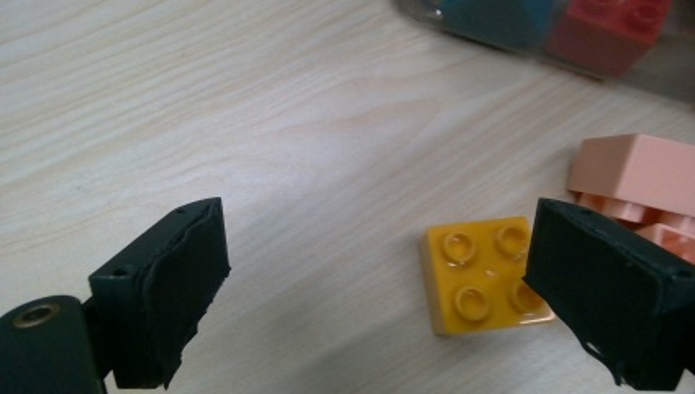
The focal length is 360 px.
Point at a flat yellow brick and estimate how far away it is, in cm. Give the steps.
Pixel: (479, 273)
Edges: (477, 221), (494, 329)
Size in pixels = √((494 - 477)² + (329 - 221)²) = 109 px
Real size ≈ 3.3 cm
Distance from the camera = focal length · real size / size in pixels = 360 · 3.3 / 109 = 10.9 cm
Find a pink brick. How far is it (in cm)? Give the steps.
Pixel: (633, 169)
Edges: (628, 219), (645, 135)
Size in pixels = √((645 - 628)² + (219 - 135)²) = 86 px
Real size ≈ 2.5 cm
Distance from the camera = focal length · real size / size in pixels = 360 · 2.5 / 86 = 10.5 cm
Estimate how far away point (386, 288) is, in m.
0.123
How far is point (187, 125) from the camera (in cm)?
14.9
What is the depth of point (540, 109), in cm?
14.5
